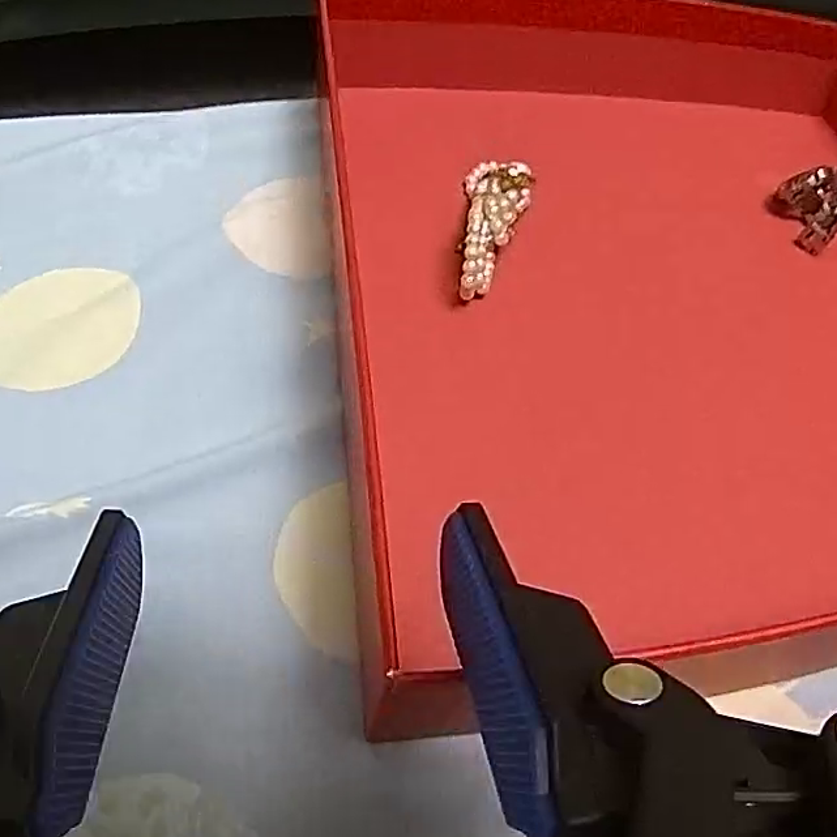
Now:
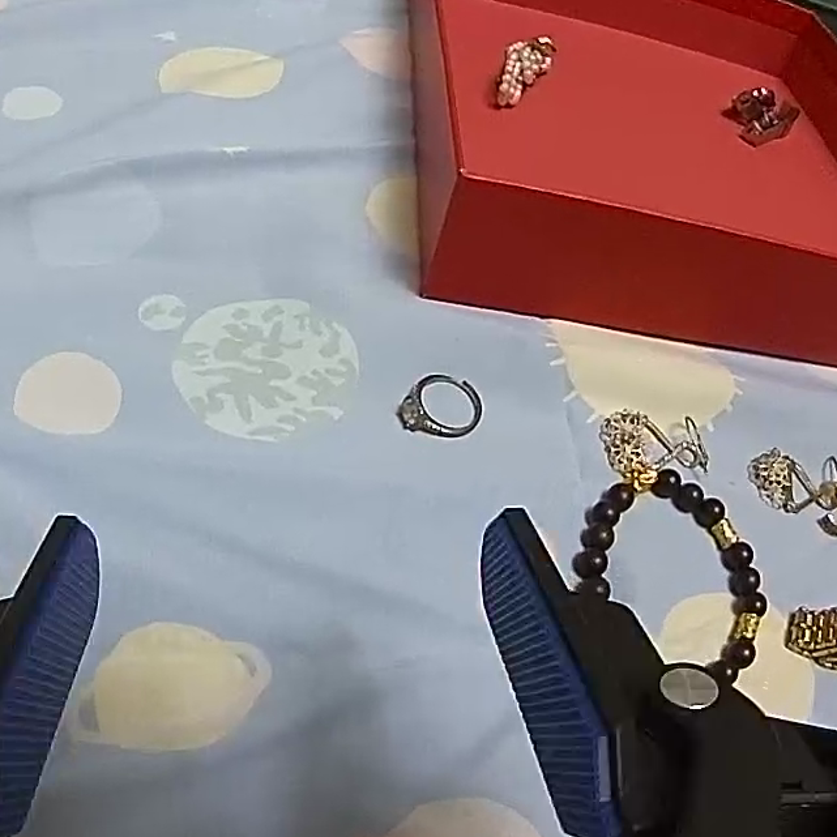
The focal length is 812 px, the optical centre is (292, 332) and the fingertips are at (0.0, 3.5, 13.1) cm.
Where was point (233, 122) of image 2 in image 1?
[71, 434]
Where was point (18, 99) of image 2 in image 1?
out of view
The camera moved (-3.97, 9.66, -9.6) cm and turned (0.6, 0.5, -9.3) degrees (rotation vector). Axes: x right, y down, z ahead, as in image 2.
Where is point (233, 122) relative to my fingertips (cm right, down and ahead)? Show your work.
Match in image 1: (71, 434)
Lens distortion: small
Corrected for the turn = (71, 434) rotated by (-0.6, -0.5, 9.3) degrees = (49, 405)
Shift in y = 405 - 122 = 283 px
Pixels from centre = 405 - 332 = 73 px
Depth = (focal length · move down - pixels from centre · move ahead) / shift = (812 · 9.66 - 73 · (-9.6)) / 283 = (7843.92 - (-700.8)) / 283 = 8544.72 / 283 = 30.2 cm
Right of the camera ≈ -2.2 cm
Down from the camera ≈ -8.0 cm
From the fingertips = (right, down, depth) - fingertips = (-2.2, -8.0, 30.2) - (0.0, 3.5, 13.1) = (-2.2, -11.5, 17.1) cm
Would the fingertips close on that exact spot? no
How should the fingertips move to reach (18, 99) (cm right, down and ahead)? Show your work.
Match in image 1: out of view, so can't triangulate
Depth by eye ≈ 30.0 cm
Right of the camera ≈ -10.8 cm
Down from the camera ≈ -9.2 cm
From the fingertips = (right, down, depth) - fingertips = (-10.8, -9.2, 30.0) - (0.0, 3.5, 13.1) = (-10.8, -12.7, 16.9) cm
Would the fingertips close on that exact spot? no
